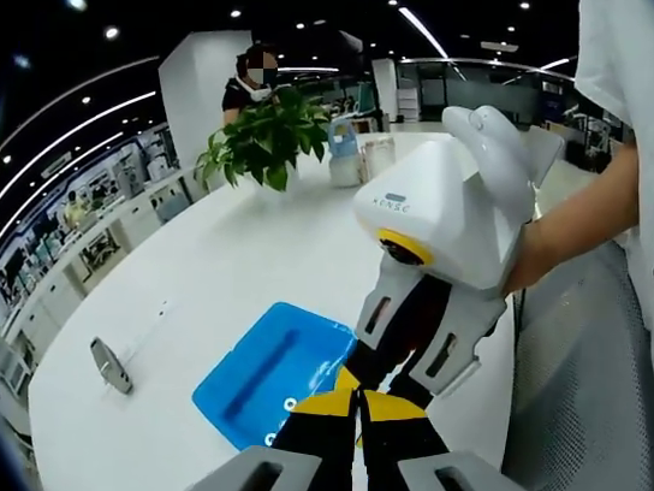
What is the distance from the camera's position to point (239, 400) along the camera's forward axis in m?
0.25

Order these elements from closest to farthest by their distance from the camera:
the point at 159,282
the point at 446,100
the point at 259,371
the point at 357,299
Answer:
the point at 259,371, the point at 357,299, the point at 159,282, the point at 446,100

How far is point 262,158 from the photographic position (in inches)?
23.41

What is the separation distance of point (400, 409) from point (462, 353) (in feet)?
0.17

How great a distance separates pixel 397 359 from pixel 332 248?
0.34 metres

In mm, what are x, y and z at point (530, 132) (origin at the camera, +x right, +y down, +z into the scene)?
(952, -577, 832)

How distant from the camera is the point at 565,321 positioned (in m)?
0.18

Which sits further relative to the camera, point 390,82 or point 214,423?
point 390,82

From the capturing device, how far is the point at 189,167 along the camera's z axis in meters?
2.56

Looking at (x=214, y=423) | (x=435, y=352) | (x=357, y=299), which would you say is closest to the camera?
(x=435, y=352)

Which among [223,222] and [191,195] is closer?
[223,222]

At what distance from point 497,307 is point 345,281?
11.78 inches

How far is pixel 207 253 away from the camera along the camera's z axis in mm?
582

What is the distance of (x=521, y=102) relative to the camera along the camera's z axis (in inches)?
130.42

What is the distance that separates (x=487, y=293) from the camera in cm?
10.5

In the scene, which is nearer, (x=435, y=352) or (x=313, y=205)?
(x=435, y=352)

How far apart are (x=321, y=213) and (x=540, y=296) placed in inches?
19.58

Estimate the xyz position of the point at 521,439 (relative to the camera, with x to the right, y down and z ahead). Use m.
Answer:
(0.182, 0.189, 0.133)

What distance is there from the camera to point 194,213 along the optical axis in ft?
2.91

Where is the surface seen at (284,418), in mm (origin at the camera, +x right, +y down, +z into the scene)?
(-52, 184, 225)

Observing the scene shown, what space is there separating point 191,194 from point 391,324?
3.72m

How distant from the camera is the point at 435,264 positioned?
9.3 centimetres

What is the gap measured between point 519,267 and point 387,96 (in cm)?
551.7
